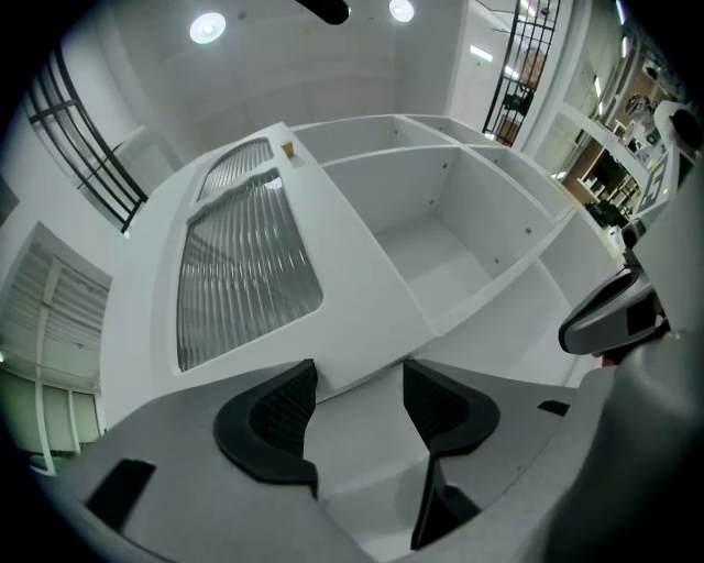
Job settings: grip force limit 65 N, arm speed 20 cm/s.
Estimate depth: the bare shelves seen at 429,244. I need it in inches.
About 18.4 in.
Roughly how far is the spot at pixel 373,180 from the bare shelves seen at 429,244 in the actual scene? I need it in inches.
About 9.9 in, straight-line.
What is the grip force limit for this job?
65 N
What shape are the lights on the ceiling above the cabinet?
Round
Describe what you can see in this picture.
Your open gripper with black fingertips is in front of a white cabinet with an open door and empty compartments, in a bright room with barred windows or screens.
When you look at this picture and think about how far things are from the camera, which would you say is nearer, the spot at pixel 488,331 or the spot at pixel 370,139?
It looks like the spot at pixel 488,331 is nearer.
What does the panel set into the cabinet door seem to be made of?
It looks like clear ribbed glass or plastic.
